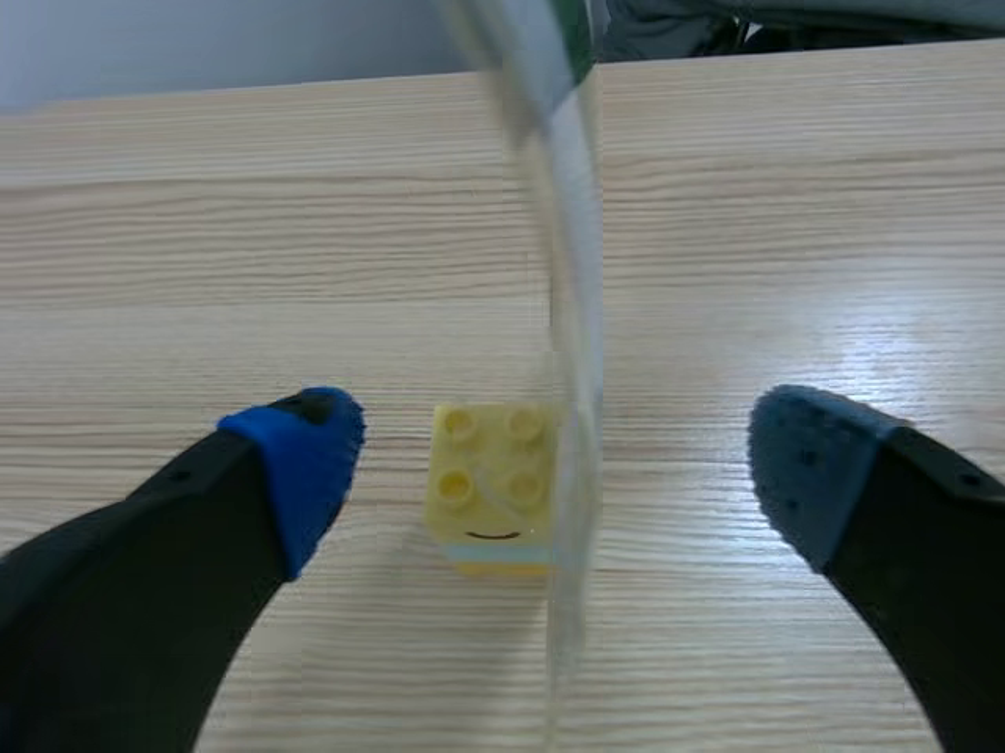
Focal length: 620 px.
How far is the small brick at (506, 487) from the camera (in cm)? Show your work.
Real span ≈ 3.4 cm
Edge pixels: (428, 484), (553, 490)
Apparent span = √((553 - 428)² + (490 - 484)²) = 125 px
Depth = focal length · real span / apparent span = 620 · 3.4 / 125 = 16.9 cm
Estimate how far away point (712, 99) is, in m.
0.308
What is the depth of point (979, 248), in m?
0.247
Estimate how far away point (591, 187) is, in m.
0.294
